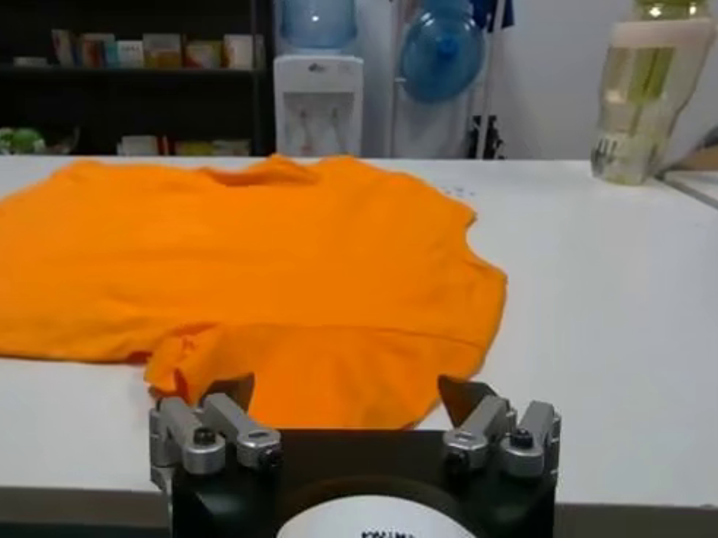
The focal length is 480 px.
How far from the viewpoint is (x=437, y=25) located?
1.596m

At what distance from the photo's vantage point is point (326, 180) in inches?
24.38

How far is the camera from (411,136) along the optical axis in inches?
80.07

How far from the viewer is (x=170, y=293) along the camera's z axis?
0.355 metres

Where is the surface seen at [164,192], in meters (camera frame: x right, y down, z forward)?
(-0.239, -0.094, 0.570)

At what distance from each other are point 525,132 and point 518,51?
31.8 centimetres

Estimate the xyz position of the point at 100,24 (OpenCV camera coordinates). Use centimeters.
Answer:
(-102.0, -96.4, 180.4)

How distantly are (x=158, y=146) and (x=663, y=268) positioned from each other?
1.910 m

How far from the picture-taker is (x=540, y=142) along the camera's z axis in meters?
2.078

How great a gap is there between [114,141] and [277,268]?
194.4cm

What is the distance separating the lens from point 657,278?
1.357ft

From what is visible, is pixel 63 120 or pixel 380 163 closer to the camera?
pixel 380 163

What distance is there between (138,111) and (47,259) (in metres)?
1.794

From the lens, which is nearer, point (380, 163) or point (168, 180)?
point (168, 180)

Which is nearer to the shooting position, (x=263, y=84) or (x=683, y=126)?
(x=263, y=84)

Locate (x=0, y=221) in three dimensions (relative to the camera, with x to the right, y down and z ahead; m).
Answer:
(-0.375, -0.050, 0.471)

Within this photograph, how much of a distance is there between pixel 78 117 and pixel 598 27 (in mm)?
2122

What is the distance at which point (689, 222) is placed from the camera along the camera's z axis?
532mm

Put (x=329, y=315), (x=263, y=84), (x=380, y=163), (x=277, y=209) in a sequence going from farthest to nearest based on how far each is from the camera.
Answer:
(x=263, y=84) > (x=380, y=163) > (x=277, y=209) > (x=329, y=315)

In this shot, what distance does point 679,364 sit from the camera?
0.309m

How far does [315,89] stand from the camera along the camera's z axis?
1590mm

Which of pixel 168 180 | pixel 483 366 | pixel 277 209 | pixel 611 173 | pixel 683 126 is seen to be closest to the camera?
pixel 483 366

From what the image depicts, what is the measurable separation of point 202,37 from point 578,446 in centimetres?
201.6
